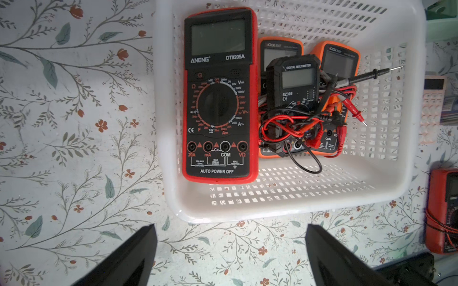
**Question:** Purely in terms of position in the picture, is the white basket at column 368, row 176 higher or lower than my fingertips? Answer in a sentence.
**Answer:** The white basket at column 368, row 176 is higher in the picture.

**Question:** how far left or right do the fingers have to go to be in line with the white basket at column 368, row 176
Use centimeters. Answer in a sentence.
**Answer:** The arm's lateral step to align the jaws with the white basket at column 368, row 176 is 24.1 centimeters to the right.

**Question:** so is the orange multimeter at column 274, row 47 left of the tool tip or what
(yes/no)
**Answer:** no

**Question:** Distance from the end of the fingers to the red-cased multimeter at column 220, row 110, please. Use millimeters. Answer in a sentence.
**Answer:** The straight-line distance between the gripper tips and the red-cased multimeter at column 220, row 110 is 115 millimeters.

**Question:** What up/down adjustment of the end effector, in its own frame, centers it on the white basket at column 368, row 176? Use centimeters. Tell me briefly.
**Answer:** It's 8.5 centimeters down.

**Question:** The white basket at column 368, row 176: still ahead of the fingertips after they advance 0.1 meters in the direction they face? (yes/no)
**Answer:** yes

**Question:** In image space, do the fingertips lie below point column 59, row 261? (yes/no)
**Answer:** No.

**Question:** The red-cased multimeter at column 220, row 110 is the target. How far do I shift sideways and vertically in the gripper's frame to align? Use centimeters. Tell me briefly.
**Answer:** Move 0.9 centimeters to the left and 3.8 centimeters up.

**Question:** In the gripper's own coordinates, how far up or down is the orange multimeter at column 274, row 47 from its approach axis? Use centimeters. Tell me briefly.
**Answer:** You'd move 9.9 centimeters up.

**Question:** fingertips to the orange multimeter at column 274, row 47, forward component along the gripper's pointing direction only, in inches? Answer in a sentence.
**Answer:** The approach-axis offset between the TCP and the orange multimeter at column 274, row 47 is 8.2 inches.

